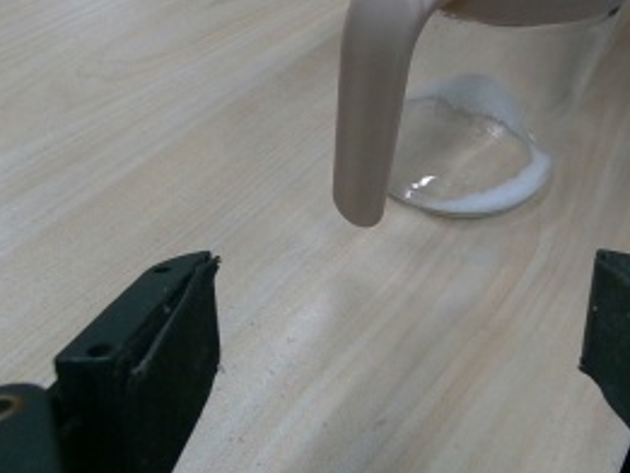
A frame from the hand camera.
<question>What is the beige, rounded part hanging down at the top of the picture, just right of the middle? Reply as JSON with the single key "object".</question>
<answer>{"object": "handle"}</answer>
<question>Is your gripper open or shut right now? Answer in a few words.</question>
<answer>Open, fingers spread apart</answer>
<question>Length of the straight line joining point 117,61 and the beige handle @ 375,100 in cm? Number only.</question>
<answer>17.7</answer>
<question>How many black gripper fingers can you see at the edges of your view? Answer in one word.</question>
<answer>Two</answer>
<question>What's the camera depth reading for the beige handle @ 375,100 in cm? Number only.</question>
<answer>13.0</answer>
